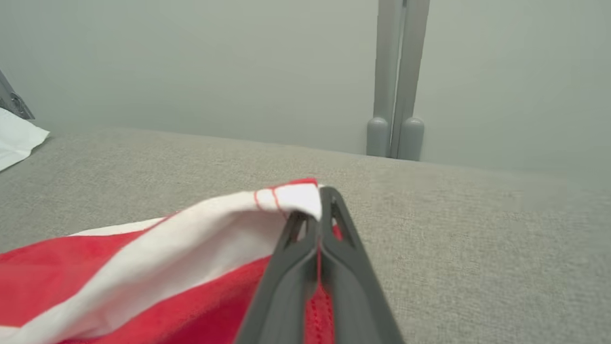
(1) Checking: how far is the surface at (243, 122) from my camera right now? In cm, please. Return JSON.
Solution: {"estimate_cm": 68.5}
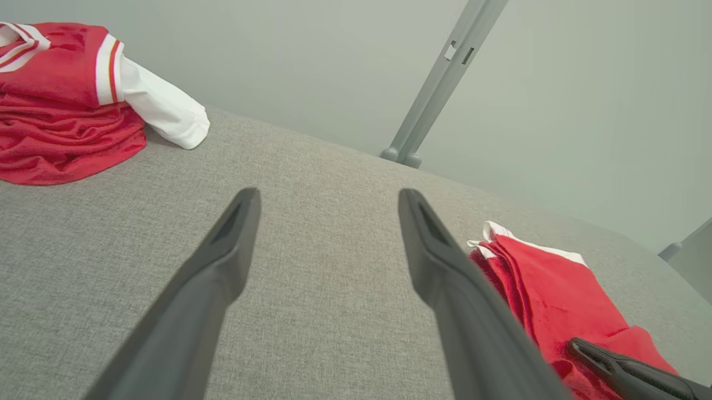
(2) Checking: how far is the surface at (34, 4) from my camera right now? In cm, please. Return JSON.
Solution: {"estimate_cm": 49.3}
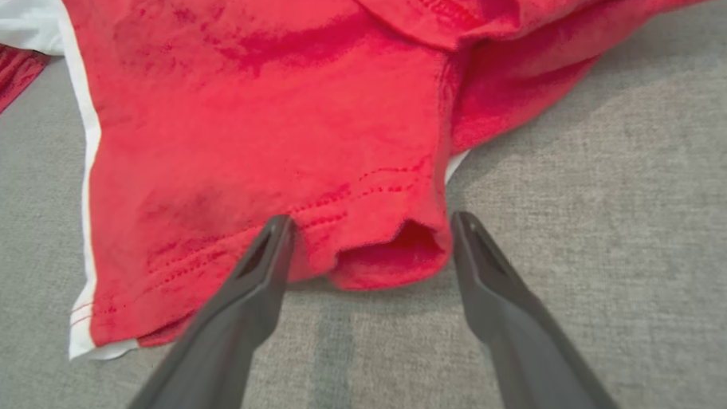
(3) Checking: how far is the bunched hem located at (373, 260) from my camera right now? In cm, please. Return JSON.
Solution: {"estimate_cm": 10.9}
